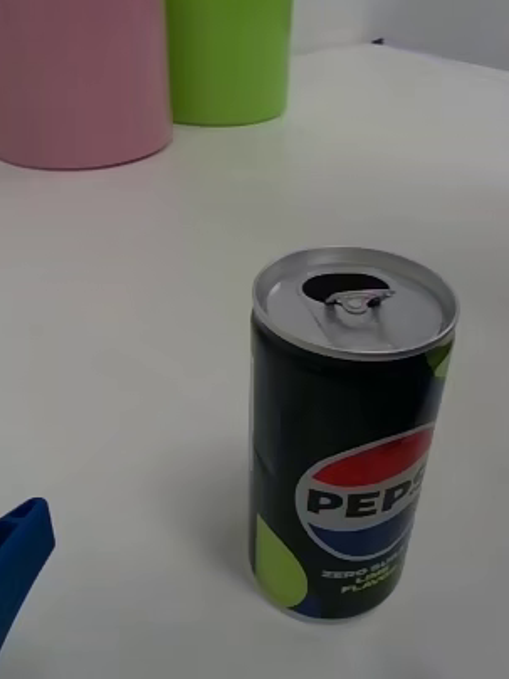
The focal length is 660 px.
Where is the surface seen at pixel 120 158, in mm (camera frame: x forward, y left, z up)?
(518, 104, 140)

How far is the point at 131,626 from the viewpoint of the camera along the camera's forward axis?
202mm

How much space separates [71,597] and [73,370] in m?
0.119

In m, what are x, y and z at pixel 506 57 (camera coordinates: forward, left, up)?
(1.269, -0.503, 0.563)

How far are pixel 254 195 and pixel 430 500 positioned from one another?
0.294 m

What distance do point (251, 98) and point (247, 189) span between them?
15.5 centimetres

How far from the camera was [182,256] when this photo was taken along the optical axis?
1.309 ft

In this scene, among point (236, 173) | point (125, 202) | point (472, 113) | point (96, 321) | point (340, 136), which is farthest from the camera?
point (472, 113)

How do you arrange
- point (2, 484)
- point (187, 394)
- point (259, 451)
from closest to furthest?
point (259, 451) → point (2, 484) → point (187, 394)

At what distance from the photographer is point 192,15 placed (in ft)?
1.791

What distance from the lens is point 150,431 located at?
0.273 meters

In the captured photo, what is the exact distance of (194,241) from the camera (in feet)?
1.366

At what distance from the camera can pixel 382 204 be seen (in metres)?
0.467

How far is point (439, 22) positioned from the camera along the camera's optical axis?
104.9 centimetres

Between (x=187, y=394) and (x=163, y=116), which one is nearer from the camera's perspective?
(x=187, y=394)

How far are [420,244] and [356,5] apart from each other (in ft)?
2.031

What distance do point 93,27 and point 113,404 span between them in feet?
0.992

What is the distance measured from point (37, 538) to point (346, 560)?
0.277 ft

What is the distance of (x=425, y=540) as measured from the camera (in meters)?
0.226

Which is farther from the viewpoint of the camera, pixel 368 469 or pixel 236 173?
pixel 236 173

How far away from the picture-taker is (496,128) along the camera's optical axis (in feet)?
2.049

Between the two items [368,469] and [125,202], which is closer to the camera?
[368,469]

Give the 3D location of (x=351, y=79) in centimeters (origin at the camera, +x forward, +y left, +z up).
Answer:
(76.4, -11.5, 30.6)
